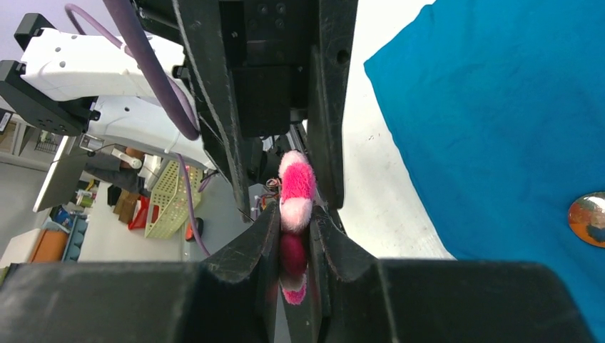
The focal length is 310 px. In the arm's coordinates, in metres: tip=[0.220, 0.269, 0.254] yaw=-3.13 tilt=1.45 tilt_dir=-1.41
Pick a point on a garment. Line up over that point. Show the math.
Garment: at (486, 75)
Where the gripper would land: (499, 272)
Error right in the image ≈ 0.049 m, ignoring height (the point only appears left of the landing spot because of the viewpoint)
Error up in the image ≈ 0.211 m
Image right, in the arm's axes = (cos(yaw), sin(yaw)) = (cos(-3.13), sin(-3.13)) = (-1.000, -0.012)
Image up, in the arm's axes = (-sin(yaw), cos(yaw)) = (0.012, -1.000)
Move = error right · image right + error up · image up = 0.049 · (-1.000, -0.012) + 0.211 · (0.012, -1.000) = (-0.046, -0.212) m
New position = tip + move = (0.220, 0.269) + (-0.046, -0.212) = (0.174, 0.057) m
Length of the move = √((-0.046)² + (-0.212)²) = 0.217 m
Already lined up (within 0.02 m)? 0.217 ≥ 0.02, so no
